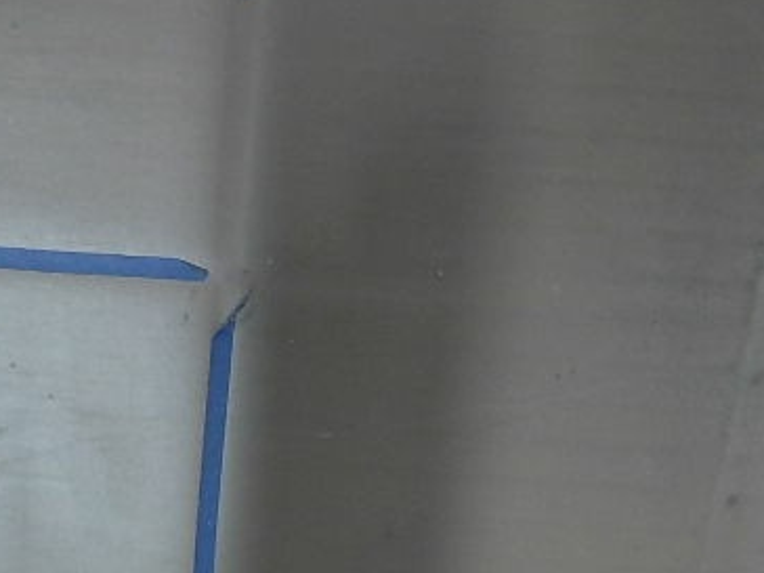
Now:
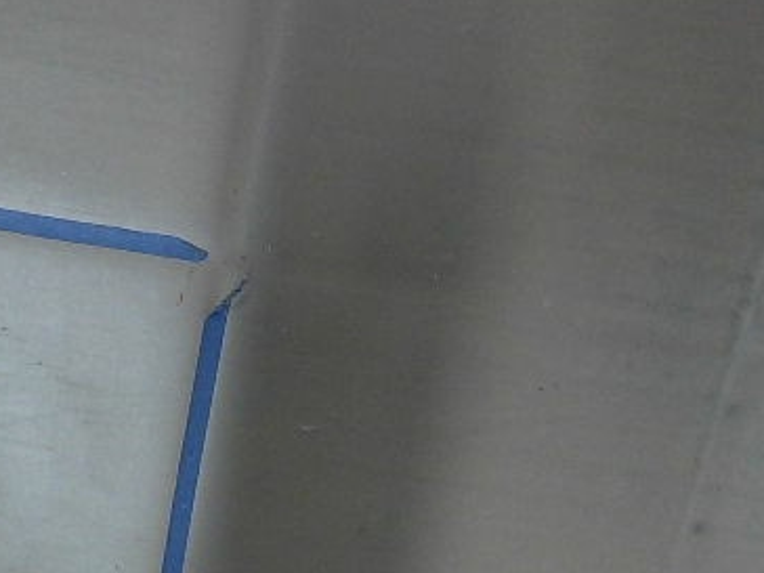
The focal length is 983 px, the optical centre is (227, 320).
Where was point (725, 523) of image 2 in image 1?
[759, 494]
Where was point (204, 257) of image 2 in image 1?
[205, 275]
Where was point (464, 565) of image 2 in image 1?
[497, 559]
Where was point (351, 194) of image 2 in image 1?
[346, 198]
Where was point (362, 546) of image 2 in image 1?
[391, 549]
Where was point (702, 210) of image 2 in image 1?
[706, 181]
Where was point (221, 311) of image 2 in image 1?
[227, 328]
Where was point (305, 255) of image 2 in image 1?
[305, 263]
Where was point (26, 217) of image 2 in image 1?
[23, 252]
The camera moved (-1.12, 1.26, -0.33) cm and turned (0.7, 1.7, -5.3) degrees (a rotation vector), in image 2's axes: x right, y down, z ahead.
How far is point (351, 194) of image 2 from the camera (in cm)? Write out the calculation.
In image 1: (346, 198)
Lens distortion: small
Corrected for the turn = (346, 198) rotated by (-0.7, -1.7, 5.3) degrees = (327, 221)
Disparity in y = 221 - 194 = 27 px
Pixels from centre = 221 - 320 = -99 px
Depth = (focal length × move down - pixels from centre × move ahead) / disparity = (983 × 1.26 - (-99) × (-0.33)) / 27 = (1238.58 - 32.67) / 27 = 1205.91 / 27 = 44.7 cm
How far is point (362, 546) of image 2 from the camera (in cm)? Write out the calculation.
In image 1: (391, 549)
Lens distortion: small
Corrected for the turn = (391, 549) rotated by (-0.7, -1.7, 5.3) degrees = (339, 574)
Disparity in y = 574 - 546 = 28 px
Pixels from centre = 574 - 320 = 254 px
Depth = (focal length × move down - pixels from centre × move ahead) / disparity = (983 × 1.26 - 254 × (-0.33)) / 28 = (1238.58 - (-83.82)) / 28 = 1322.4 / 28 = 47.2 cm
